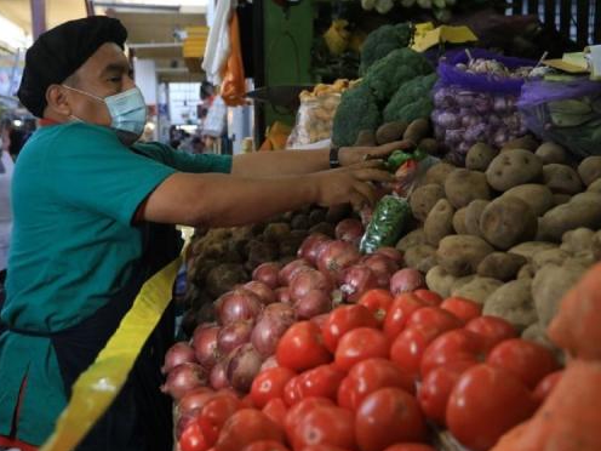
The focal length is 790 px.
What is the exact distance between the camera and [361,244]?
309 centimetres

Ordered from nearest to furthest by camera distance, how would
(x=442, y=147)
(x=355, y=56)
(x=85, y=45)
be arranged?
1. (x=85, y=45)
2. (x=442, y=147)
3. (x=355, y=56)

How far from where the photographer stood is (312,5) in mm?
6931

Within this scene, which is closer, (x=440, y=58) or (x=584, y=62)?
(x=584, y=62)

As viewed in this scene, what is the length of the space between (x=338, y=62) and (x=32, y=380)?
4.89 metres

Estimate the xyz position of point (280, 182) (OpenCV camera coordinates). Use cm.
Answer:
(-7, -16, 294)

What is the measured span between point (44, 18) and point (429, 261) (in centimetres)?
1181

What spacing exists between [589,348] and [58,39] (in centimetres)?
246

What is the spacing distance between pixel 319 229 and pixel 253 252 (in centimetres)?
31

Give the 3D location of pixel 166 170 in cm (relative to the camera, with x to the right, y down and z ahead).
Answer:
(-46, -19, 271)

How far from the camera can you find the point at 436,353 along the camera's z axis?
169 centimetres

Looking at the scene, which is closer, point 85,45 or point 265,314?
point 265,314

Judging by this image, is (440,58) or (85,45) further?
(440,58)

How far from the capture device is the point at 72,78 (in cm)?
305

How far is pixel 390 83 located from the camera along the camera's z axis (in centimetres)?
435

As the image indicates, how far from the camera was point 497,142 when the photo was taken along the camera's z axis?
340 centimetres

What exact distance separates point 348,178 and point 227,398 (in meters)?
1.30

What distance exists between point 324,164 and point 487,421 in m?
2.66

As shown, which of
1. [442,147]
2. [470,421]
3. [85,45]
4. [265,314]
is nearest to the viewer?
[470,421]

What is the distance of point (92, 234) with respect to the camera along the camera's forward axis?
9.25 ft

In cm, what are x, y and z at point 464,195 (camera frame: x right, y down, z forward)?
(59, -11, 283)

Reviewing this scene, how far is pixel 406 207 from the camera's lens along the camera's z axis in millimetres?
3086

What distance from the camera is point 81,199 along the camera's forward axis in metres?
2.72
